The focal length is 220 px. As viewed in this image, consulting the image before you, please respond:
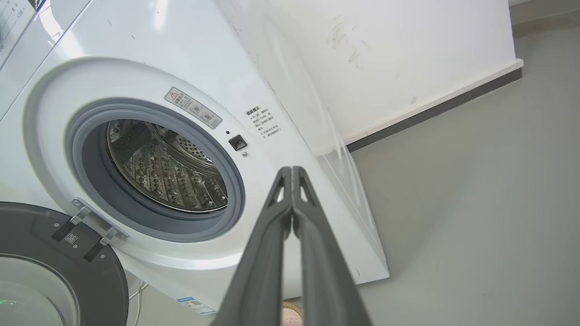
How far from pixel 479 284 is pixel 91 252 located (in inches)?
31.90

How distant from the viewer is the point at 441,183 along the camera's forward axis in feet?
2.17

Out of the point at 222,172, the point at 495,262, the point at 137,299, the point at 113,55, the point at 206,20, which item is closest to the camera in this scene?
the point at 206,20

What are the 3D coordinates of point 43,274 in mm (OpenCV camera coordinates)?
(-472, 221, 404)

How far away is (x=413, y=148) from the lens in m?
0.83

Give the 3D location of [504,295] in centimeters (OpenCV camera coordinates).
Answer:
(40.6, 25.6, 40.0)

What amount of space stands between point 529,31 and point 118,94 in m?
1.57

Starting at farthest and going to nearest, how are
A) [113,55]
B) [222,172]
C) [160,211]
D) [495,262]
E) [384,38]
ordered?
1. [384,38]
2. [160,211]
3. [495,262]
4. [222,172]
5. [113,55]

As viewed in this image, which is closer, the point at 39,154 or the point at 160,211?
the point at 39,154

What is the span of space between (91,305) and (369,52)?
1046mm

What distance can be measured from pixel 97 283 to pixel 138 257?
95 mm

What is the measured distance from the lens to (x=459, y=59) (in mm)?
782

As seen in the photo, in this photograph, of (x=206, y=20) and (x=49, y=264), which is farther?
(x=49, y=264)

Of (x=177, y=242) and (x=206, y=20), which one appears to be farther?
(x=177, y=242)

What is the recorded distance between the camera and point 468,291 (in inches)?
17.17

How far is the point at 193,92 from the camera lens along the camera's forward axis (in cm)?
31.8

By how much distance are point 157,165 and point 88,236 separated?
315mm

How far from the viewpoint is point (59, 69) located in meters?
0.30

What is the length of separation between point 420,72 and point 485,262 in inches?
25.70

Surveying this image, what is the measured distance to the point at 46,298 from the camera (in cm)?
40.2

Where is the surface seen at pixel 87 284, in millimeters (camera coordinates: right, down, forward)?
(-423, 263, 452)

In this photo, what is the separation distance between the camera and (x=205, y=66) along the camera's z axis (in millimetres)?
280

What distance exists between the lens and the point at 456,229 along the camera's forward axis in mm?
542
